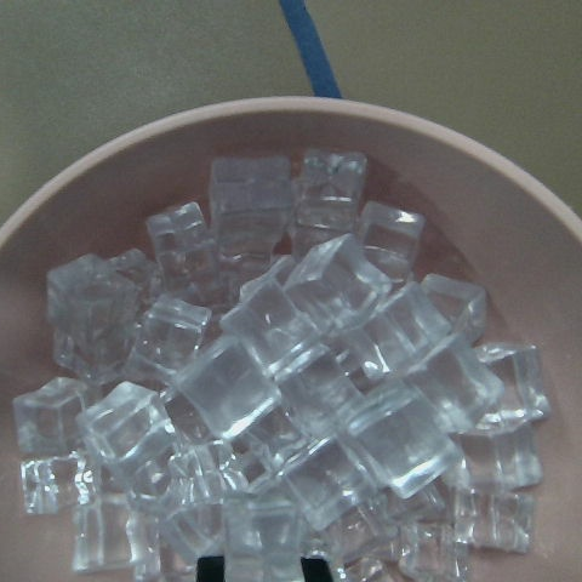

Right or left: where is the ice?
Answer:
left
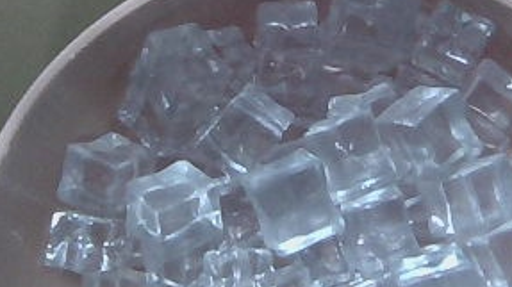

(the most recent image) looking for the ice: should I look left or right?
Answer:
left
